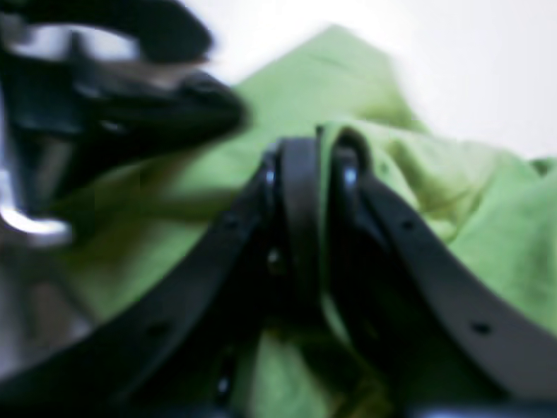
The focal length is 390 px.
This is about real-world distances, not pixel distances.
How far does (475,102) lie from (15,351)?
0.894ft

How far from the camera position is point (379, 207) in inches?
3.46

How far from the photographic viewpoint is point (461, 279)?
6.5 cm

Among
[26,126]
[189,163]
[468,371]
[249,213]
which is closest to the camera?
[468,371]

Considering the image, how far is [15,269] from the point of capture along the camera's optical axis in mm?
197

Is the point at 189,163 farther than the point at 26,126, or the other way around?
the point at 189,163

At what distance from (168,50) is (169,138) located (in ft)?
0.205

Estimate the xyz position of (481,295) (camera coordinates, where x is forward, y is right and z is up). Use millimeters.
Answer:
(61, 33, -14)

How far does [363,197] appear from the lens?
0.095 meters

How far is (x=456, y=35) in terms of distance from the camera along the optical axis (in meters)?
0.229

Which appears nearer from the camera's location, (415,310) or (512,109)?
(415,310)

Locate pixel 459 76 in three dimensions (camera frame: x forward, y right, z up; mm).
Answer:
(224, 111, 82)

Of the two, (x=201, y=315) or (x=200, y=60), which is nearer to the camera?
(x=201, y=315)

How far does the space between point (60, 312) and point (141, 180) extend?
0.072 m

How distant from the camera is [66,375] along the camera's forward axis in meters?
0.052

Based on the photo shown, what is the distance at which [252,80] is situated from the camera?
0.708 ft

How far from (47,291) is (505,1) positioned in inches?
12.39

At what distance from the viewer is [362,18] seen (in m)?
0.226

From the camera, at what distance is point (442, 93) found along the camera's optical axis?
0.222m

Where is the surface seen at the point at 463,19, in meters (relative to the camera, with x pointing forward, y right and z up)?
(0.231, 0.118, 0.121)

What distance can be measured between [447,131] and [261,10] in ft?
0.425

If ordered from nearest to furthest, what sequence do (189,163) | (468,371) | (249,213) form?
(468,371) → (249,213) → (189,163)

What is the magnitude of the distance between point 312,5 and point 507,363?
22.8 cm
